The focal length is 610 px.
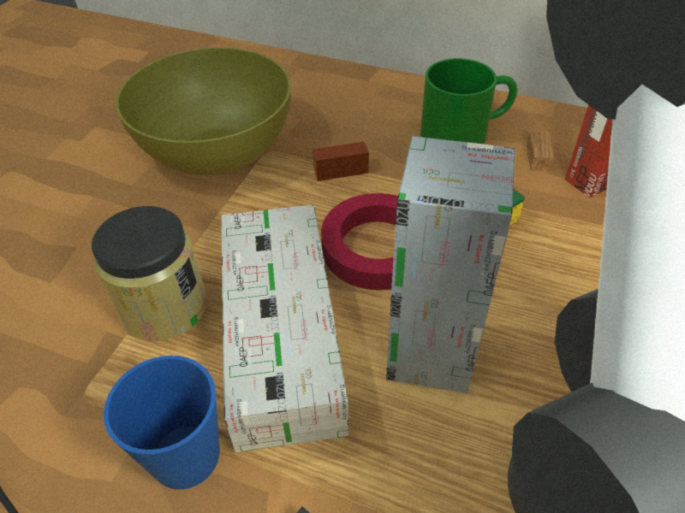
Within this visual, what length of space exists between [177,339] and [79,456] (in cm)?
12.5

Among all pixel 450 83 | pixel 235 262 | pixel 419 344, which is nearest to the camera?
pixel 419 344

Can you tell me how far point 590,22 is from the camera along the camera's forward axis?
0.241m

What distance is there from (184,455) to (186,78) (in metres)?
0.507

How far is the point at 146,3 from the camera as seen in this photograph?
44.48 inches

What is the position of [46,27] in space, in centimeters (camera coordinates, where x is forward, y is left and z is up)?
(97.4, 47.1, 36.4)

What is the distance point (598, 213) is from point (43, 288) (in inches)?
22.72

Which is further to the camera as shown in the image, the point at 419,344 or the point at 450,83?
the point at 450,83

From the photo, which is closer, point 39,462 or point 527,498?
point 527,498

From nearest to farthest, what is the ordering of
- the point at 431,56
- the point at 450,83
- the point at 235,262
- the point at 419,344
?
the point at 419,344
the point at 235,262
the point at 450,83
the point at 431,56

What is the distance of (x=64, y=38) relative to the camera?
3.111ft

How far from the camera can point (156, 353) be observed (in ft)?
1.789

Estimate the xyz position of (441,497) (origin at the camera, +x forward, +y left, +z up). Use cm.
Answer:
(45.3, -7.3, -17.8)

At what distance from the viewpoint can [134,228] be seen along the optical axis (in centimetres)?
51.0

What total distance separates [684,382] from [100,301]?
1.682ft

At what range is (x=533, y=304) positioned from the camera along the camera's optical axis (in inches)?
22.61

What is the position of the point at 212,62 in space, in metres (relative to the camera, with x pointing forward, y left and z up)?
(0.760, 0.161, 0.241)

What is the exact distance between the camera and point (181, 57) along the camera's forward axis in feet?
2.449

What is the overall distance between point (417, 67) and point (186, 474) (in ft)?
2.528

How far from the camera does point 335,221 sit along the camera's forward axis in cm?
62.2

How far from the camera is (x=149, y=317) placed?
522 millimetres

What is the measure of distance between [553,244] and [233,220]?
0.324 m

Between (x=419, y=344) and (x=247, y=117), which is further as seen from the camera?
(x=247, y=117)
